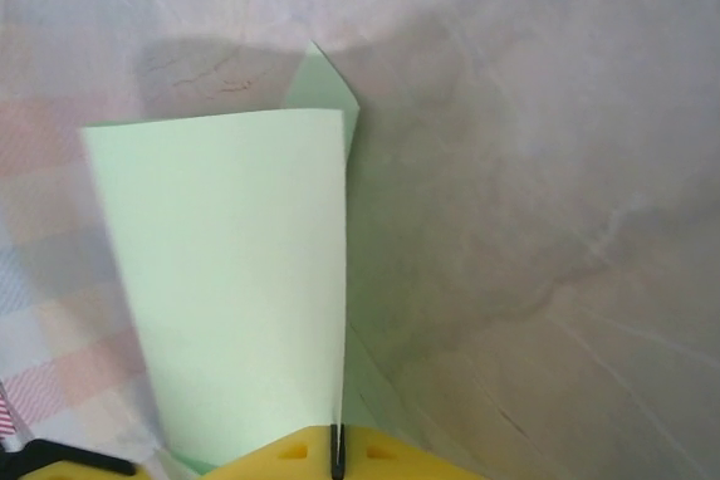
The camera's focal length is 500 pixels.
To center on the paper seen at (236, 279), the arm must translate left.
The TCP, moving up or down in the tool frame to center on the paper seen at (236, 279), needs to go 2.2 centimetres up.
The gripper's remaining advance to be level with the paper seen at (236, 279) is 3.0 centimetres.
